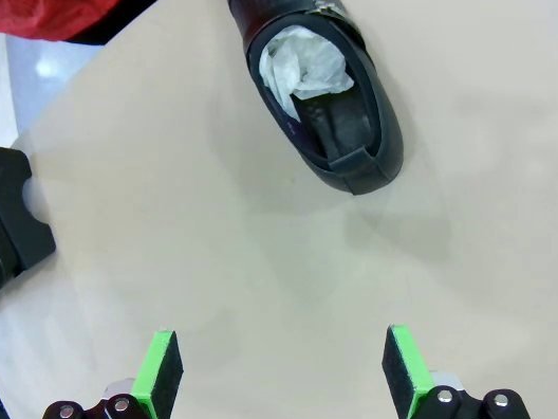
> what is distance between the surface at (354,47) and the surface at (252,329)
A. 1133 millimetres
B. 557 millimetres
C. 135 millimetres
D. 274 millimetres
D
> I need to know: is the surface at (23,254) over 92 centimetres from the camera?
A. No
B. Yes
A
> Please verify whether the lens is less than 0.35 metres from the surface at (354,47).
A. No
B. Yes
B
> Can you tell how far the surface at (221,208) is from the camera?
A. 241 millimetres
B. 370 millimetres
B
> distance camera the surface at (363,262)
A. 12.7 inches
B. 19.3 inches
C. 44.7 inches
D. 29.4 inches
A
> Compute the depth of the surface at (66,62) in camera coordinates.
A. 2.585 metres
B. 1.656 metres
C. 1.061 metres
B
